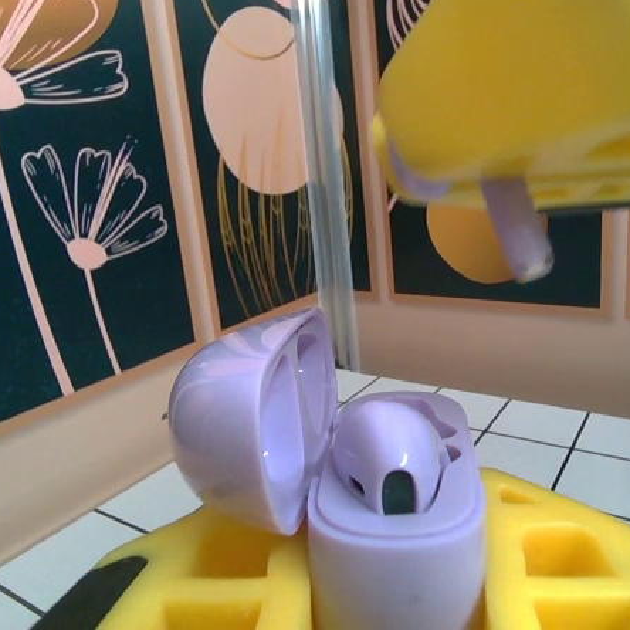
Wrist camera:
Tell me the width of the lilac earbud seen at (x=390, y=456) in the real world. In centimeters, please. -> Approx. 1.4cm
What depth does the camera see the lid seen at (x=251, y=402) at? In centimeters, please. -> Approx. 6.3cm
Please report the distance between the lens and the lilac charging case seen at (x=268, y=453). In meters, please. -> Approx. 0.065m
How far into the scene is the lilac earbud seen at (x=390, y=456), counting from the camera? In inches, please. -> Approx. 2.5in
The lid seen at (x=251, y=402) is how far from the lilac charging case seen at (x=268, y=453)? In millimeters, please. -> Approx. 7mm
